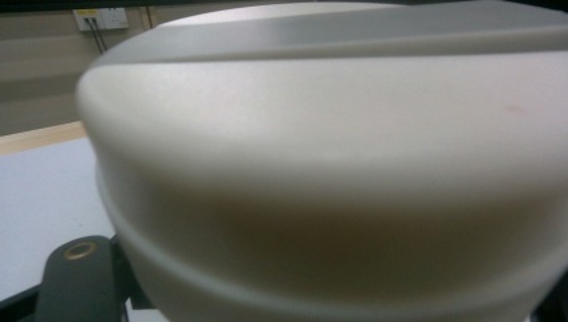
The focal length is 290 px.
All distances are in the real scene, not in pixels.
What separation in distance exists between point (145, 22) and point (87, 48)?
0.811ft

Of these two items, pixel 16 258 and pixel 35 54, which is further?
pixel 35 54

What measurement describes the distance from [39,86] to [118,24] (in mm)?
378

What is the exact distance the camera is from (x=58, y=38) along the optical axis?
1063mm

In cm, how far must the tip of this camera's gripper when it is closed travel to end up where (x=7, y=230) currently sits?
22.7

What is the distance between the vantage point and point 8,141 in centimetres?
33.6

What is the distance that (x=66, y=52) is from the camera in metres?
1.10

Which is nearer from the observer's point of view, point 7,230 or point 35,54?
point 7,230

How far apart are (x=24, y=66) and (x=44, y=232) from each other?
3.962 feet

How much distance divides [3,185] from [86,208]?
0.09 meters

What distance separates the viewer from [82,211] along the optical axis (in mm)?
219

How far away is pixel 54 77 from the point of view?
111.0 centimetres

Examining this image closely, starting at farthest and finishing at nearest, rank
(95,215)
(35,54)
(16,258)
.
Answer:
(35,54)
(95,215)
(16,258)

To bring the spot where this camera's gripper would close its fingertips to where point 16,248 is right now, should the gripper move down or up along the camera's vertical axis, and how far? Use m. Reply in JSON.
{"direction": "down", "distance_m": 0.050}

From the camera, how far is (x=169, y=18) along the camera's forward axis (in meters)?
1.25

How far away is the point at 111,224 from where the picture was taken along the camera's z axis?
0.689 ft

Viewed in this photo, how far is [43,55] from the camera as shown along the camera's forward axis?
41.74 inches

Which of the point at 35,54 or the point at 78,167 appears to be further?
the point at 35,54

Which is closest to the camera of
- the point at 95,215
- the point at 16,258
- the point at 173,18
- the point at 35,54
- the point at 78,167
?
the point at 16,258

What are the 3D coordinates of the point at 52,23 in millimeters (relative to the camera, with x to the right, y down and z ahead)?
(-829, -494, 1035)

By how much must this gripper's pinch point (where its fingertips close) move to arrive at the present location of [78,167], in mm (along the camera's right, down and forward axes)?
(-198, -2, 151)

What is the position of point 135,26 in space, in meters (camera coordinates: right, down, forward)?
(-0.609, -0.555, 1.186)

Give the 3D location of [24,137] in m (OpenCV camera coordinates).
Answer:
(-0.310, -0.028, 0.344)

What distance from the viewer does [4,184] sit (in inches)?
9.57

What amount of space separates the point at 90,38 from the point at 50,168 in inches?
44.29

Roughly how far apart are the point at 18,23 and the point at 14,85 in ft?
0.71
